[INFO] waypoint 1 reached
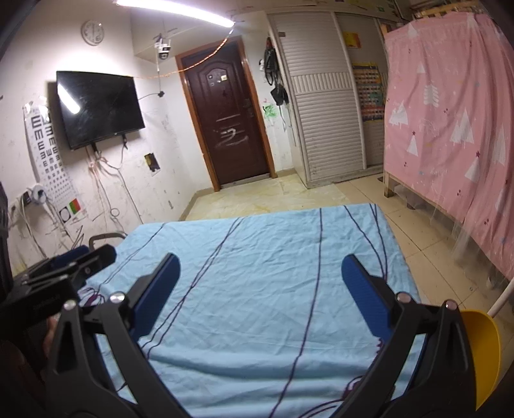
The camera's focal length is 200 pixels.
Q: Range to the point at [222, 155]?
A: Seen from the camera, the point at [222, 155] lies at a depth of 8.7 ft.
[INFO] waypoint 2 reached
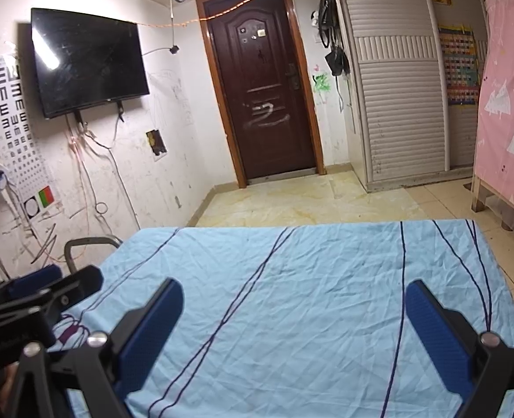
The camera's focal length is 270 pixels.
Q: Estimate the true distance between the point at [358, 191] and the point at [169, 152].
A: Measured in 3D, the distance from the point at [358, 191] to the point at [169, 152] is 5.2 ft.
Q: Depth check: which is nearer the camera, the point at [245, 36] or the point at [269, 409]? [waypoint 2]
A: Of the point at [245, 36] and the point at [269, 409], the shallower in depth is the point at [269, 409].
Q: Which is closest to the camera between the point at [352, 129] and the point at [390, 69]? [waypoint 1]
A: Of the point at [352, 129] and the point at [390, 69], the lower depth value goes to the point at [390, 69].
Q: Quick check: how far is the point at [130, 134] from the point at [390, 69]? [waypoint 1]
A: The real-world distance between the point at [130, 134] and the point at [390, 69] is approximately 7.6 ft.
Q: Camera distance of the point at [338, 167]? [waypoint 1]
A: Seen from the camera, the point at [338, 167] lies at a depth of 6.8 ft.
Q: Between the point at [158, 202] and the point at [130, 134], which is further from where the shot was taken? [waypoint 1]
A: Looking at the point at [130, 134] and the point at [158, 202], the one further back is the point at [158, 202].
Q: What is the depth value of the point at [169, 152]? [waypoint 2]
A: The distance between the lens and the point at [169, 152] is 6.8 ft.
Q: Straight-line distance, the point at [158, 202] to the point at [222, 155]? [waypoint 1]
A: The estimated distance from the point at [222, 155] to the point at [158, 202] is 4.0 ft.
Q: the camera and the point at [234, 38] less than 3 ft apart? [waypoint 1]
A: no
